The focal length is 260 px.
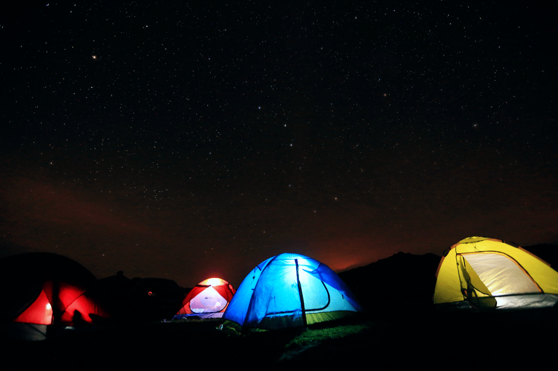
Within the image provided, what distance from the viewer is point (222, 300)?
11680 millimetres

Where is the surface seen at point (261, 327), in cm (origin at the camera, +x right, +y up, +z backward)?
(-41, -341, -617)

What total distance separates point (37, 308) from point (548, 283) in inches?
513

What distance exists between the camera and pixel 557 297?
6438mm

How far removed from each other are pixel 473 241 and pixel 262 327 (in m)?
6.81

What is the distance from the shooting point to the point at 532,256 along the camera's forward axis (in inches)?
279

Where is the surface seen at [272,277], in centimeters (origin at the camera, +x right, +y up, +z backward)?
(-17, -247, -692)

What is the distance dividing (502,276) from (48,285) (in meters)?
12.4

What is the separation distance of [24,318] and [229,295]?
23.6 ft

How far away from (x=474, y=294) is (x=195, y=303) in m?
10.4

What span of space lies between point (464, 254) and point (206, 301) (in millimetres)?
10176

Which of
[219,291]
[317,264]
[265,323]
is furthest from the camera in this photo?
[219,291]

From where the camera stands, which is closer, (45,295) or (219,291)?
(45,295)

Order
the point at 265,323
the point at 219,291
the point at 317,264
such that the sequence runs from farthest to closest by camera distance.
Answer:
the point at 219,291
the point at 317,264
the point at 265,323

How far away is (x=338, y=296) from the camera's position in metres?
6.91

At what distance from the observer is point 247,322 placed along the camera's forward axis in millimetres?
6340

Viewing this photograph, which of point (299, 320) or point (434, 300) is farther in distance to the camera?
point (434, 300)

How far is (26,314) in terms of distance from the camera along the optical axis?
20.4ft

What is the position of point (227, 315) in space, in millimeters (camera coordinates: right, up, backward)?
(-1475, -3727, -7395)

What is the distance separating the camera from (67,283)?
277 inches

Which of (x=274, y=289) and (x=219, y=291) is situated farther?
(x=219, y=291)

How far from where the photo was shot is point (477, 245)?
7.81 meters

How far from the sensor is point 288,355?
169 inches
